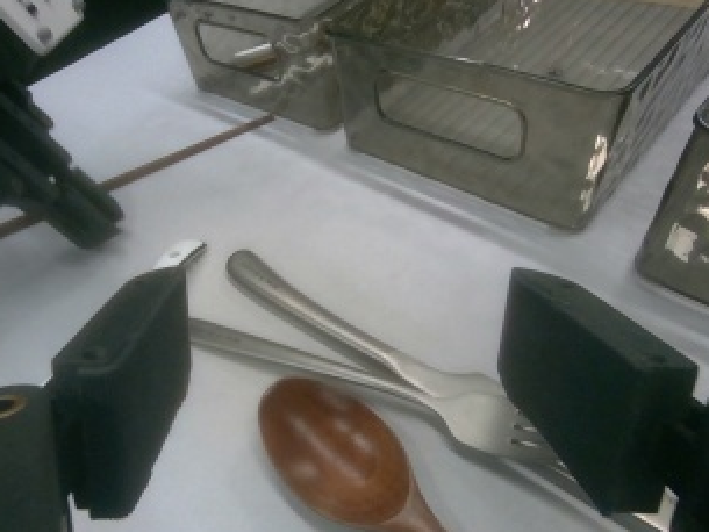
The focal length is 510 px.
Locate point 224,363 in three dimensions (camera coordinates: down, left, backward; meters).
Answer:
(0.045, 0.060, -0.228)

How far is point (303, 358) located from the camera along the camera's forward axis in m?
0.223

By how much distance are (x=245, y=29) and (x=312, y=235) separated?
148mm

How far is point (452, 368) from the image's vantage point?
217 mm

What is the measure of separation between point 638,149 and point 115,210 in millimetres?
285

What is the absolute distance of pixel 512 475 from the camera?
187 mm

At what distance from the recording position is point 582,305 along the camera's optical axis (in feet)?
0.288

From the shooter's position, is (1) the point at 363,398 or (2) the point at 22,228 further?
(2) the point at 22,228

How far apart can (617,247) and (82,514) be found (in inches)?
10.25

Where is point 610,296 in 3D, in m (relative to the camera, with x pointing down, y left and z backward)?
(0.013, -0.110, -0.233)

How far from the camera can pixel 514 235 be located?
261mm

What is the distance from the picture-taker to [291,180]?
1.021ft

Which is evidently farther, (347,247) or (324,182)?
(324,182)

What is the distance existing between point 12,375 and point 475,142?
285 mm

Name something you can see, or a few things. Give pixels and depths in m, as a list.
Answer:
- brown wooden spoon [342,458]: 0.174 m

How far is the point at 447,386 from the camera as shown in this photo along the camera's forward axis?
210mm

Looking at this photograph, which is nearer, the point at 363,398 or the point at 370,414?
the point at 370,414

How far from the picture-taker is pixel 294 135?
343mm
